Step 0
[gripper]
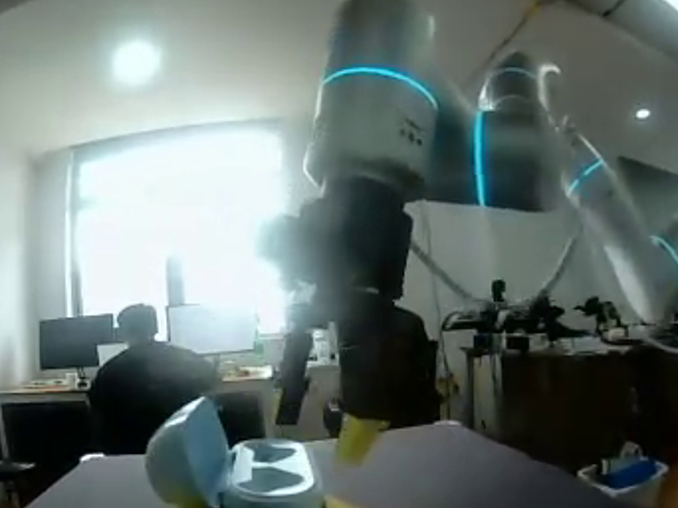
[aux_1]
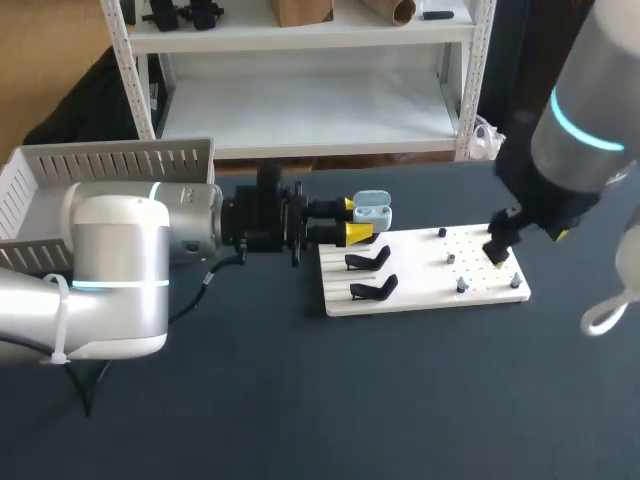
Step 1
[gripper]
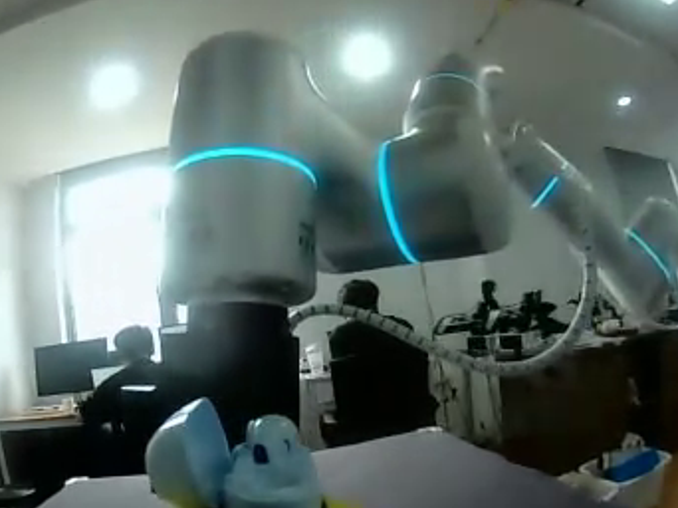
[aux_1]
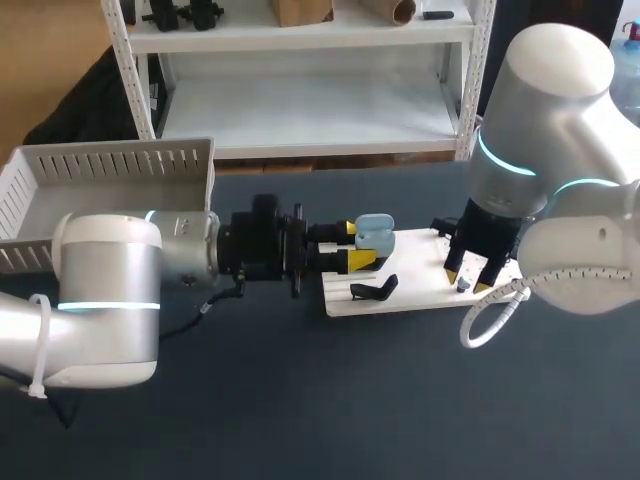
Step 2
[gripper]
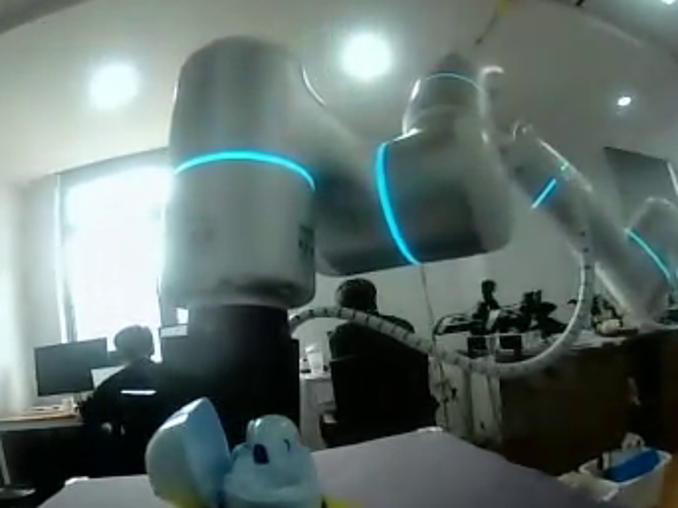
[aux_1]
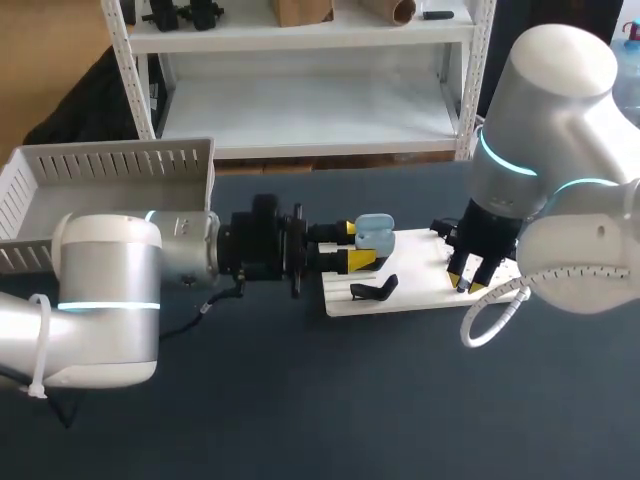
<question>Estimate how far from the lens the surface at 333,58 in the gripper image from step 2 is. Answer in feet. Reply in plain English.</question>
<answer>The camera is 7.8 ft from the surface at 333,58 in the gripper image from step 2.</answer>
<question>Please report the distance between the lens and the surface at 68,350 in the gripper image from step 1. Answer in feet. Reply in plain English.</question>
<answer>I'd estimate 6.9 ft.</answer>
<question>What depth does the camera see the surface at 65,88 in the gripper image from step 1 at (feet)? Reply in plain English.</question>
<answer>About 6.2 ft.</answer>
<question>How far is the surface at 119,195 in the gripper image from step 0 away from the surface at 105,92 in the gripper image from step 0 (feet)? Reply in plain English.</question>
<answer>Just about 2.8 ft.</answer>
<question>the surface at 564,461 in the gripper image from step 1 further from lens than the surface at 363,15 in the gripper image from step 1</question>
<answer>No</answer>
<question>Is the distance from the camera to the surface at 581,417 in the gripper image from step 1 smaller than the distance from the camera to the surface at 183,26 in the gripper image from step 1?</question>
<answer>Yes</answer>
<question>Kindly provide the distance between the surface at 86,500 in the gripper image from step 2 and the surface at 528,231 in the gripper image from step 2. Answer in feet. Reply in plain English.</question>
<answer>Straight line: 10.7 ft.</answer>
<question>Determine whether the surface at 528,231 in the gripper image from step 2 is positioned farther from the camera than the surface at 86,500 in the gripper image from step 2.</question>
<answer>Yes</answer>
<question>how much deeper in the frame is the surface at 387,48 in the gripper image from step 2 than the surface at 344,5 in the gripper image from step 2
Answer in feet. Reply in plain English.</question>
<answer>by 1.4 ft</answer>
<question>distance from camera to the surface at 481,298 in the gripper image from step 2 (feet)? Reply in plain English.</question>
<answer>9.6 ft or so.</answer>
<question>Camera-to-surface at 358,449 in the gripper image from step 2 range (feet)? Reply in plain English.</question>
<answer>Somewhere near 2.1 ft.</answer>
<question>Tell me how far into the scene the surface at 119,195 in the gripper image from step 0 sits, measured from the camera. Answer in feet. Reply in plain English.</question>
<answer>9.2 ft or so.</answer>
